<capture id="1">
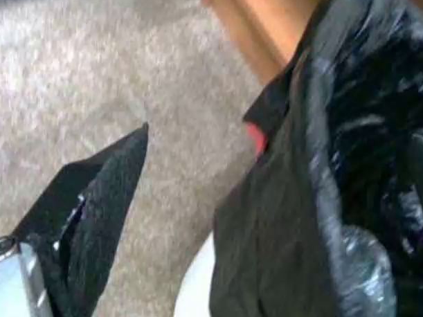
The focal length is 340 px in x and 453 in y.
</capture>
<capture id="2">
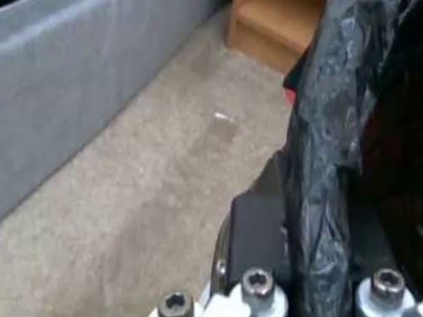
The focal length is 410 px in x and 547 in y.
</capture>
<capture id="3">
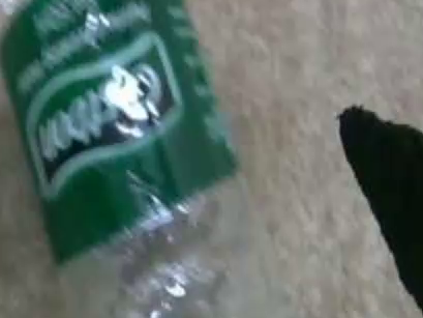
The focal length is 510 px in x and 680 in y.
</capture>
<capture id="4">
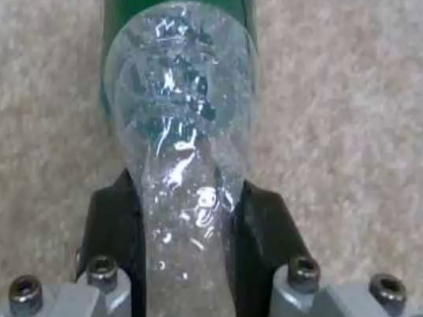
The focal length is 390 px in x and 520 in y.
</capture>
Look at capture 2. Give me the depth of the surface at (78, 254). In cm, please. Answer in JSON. {"value_cm": 53}
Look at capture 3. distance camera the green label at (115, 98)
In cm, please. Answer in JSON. {"value_cm": 13}
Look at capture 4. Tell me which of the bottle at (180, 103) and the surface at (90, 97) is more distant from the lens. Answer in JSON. {"value": "surface at (90, 97)"}
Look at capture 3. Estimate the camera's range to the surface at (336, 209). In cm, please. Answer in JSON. {"value_cm": 22}
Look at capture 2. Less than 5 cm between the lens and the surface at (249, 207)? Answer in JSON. {"value": false}
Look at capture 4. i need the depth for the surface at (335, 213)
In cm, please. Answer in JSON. {"value_cm": 18}
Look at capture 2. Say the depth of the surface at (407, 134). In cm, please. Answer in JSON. {"value_cm": 18}
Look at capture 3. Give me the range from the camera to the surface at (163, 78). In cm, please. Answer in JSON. {"value_cm": 13}
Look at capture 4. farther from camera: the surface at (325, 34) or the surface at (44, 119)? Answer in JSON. {"value": "surface at (325, 34)"}
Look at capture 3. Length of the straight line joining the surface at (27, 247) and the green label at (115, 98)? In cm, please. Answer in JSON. {"value_cm": 6}
